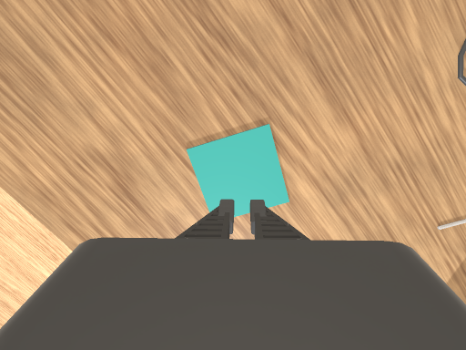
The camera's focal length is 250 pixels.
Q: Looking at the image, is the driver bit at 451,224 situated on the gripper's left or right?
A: right
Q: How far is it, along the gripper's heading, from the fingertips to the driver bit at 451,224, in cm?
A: approx. 8.9cm
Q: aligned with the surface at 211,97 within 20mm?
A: nope
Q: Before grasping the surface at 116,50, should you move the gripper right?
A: nope
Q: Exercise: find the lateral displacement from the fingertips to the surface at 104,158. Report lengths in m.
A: left by 0.119m
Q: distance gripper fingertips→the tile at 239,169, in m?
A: approx. 0.088m
